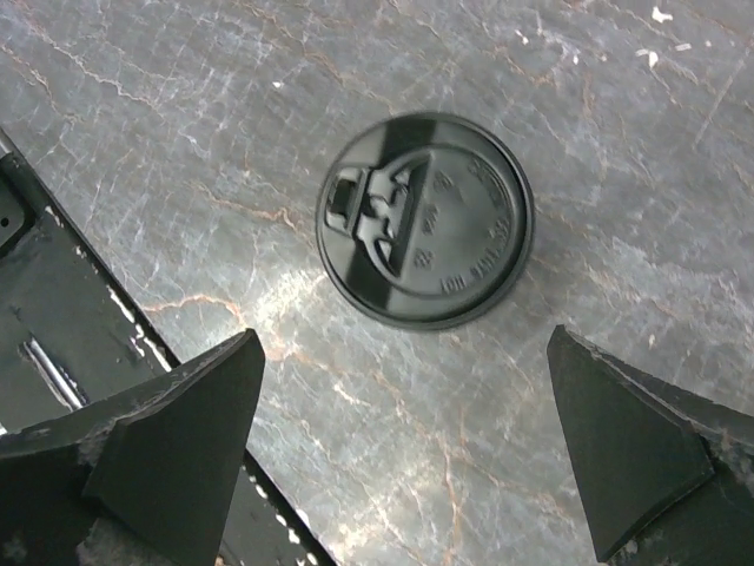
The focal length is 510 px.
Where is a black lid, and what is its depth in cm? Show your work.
Position in the image: (424, 217)
Endpoints: (317, 221), (533, 221)
Size in pixels = 533 − 317 = 216 px
True size ≈ 8.4 cm
Distance from the camera = focal length × true size ÷ size in pixels = 510 × 8.4 ÷ 216 = 19.8 cm
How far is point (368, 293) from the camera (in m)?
0.200
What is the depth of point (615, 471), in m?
0.102
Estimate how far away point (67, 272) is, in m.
0.331
